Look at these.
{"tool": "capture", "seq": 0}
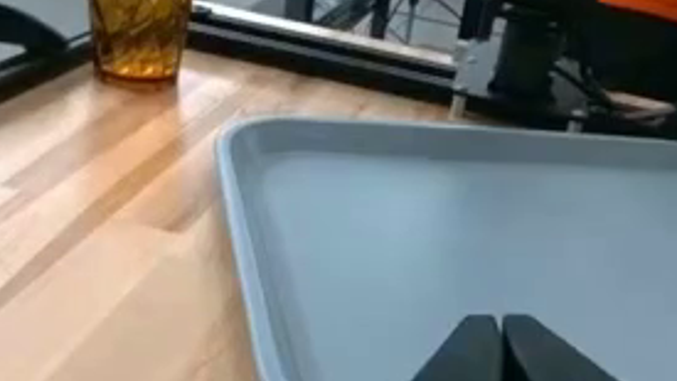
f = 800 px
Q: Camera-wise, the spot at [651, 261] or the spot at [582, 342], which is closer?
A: spot at [582, 342]
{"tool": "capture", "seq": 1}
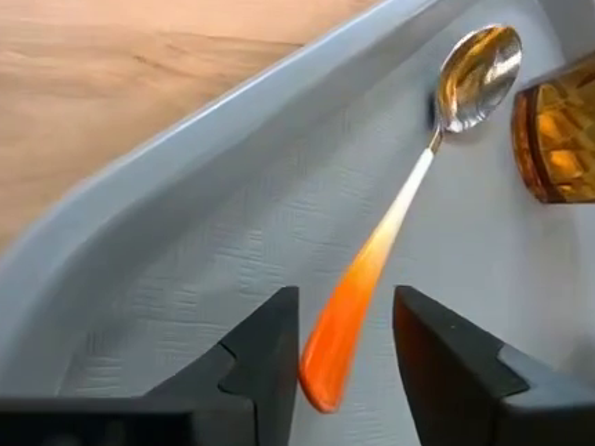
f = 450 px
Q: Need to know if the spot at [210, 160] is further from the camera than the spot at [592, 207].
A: no
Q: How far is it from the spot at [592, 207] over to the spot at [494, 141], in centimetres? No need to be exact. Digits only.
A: 12
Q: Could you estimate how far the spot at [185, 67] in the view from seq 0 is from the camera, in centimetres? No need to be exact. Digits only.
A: 75
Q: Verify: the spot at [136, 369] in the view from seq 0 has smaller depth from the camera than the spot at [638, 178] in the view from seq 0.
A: yes
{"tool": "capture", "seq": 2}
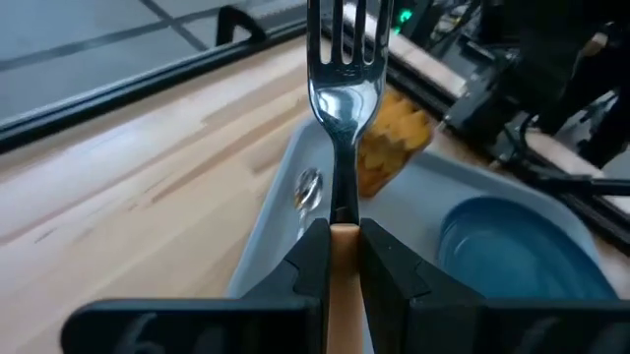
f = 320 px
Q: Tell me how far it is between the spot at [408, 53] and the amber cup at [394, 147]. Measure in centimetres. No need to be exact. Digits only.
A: 43
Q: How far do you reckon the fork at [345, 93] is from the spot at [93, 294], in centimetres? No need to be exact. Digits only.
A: 30
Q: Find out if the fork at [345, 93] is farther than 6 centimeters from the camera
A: yes
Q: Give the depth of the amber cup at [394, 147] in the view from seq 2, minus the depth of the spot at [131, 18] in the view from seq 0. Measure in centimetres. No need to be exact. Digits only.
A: -33
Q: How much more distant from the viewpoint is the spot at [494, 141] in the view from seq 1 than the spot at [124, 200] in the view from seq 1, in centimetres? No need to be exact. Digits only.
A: 12
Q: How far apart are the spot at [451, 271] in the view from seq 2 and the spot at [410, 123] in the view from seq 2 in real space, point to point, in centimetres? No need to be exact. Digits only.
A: 19
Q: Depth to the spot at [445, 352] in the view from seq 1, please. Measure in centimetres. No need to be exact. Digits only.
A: 7
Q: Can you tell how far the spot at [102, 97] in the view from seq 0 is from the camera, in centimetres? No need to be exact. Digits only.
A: 65
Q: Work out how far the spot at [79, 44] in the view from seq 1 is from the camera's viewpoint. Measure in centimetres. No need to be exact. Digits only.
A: 10
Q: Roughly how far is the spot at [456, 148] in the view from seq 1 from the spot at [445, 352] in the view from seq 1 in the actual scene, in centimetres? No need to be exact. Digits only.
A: 13
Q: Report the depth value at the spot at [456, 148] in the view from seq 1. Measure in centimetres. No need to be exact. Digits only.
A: 19
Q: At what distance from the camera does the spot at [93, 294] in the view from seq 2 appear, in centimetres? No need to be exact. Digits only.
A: 28
